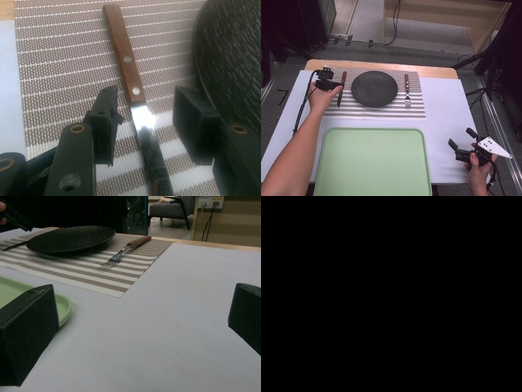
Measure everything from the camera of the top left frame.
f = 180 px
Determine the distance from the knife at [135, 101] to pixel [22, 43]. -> 10.5 cm
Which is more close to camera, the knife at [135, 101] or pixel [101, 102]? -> pixel [101, 102]
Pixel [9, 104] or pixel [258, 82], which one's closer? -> pixel [9, 104]
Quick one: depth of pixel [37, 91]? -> 13.2 cm
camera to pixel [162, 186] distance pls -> 11.9 cm
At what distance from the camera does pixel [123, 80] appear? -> 14.4 cm
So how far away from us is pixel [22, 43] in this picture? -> 14.5 cm
